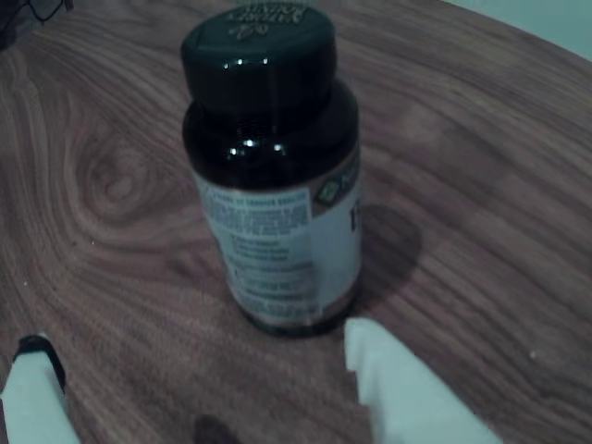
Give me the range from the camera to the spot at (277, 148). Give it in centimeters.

~14.0 centimeters

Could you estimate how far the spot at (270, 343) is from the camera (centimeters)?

~21.4 centimeters

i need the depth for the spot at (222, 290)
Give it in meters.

~0.237 meters

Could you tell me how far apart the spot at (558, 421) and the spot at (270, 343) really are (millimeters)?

~168 millimeters

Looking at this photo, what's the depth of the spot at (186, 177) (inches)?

~11.8 inches

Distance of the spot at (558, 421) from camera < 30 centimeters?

Yes

